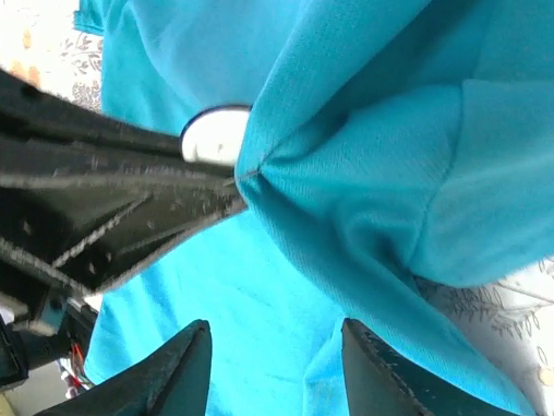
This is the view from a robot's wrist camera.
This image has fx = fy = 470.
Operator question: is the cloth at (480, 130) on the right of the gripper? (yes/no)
yes
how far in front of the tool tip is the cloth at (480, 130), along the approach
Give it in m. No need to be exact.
0.07
